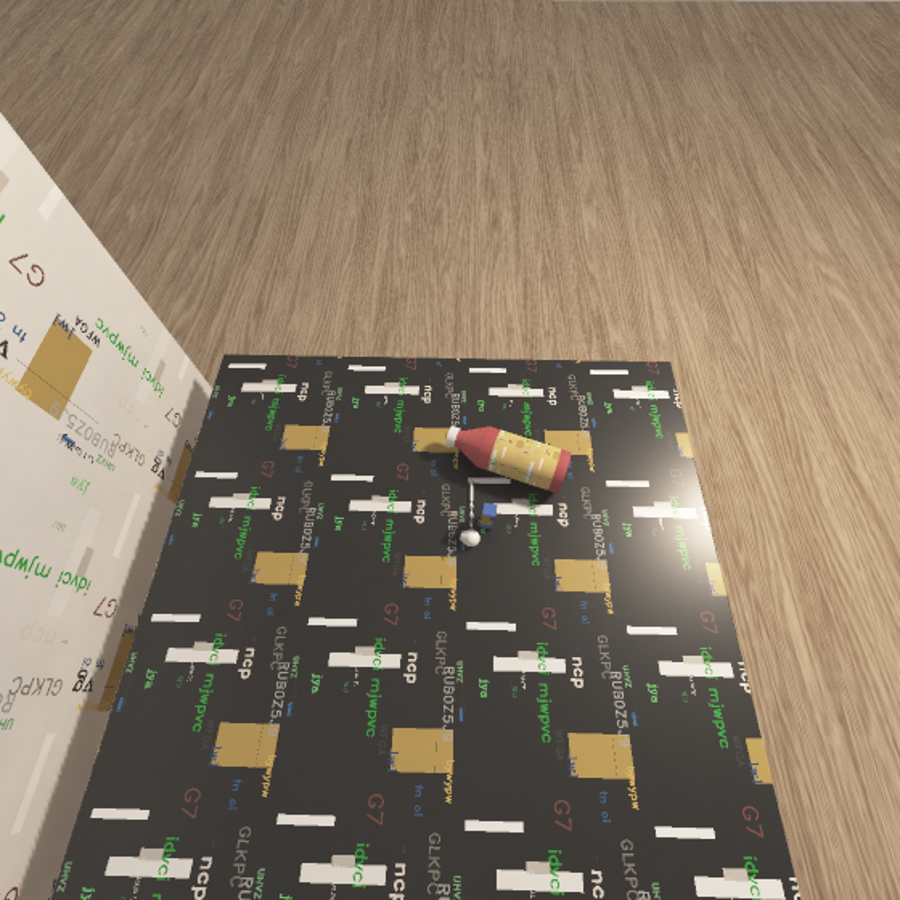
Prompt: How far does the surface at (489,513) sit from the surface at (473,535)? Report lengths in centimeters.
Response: About 4.2 cm

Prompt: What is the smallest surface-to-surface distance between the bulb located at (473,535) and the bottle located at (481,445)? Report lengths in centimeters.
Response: About 9.0 cm

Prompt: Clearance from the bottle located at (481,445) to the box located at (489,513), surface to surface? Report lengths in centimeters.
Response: About 5.7 cm

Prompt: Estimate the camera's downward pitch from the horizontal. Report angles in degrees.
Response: About 62°

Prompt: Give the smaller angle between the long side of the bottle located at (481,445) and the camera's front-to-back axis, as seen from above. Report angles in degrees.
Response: About 69°

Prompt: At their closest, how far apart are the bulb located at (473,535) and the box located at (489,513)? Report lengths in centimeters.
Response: About 1.2 cm

